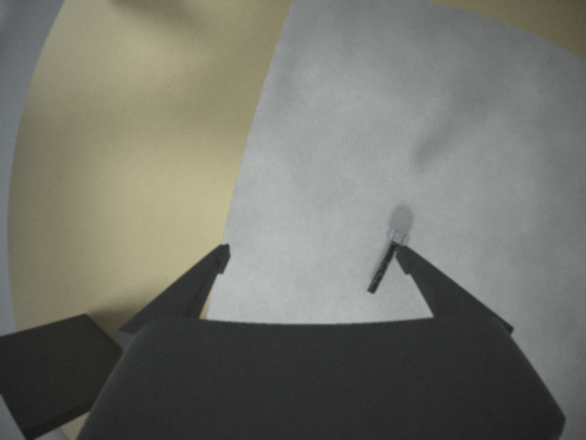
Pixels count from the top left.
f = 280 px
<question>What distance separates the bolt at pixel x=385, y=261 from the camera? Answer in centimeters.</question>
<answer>20.7 centimetres</answer>
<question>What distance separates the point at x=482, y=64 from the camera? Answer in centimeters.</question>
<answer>18.0 centimetres</answer>
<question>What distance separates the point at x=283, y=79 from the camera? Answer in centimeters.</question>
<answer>24.5 centimetres</answer>
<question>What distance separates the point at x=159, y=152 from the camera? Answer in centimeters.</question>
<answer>122.0 centimetres</answer>
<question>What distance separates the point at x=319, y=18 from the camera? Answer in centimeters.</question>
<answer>23.0 centimetres</answer>
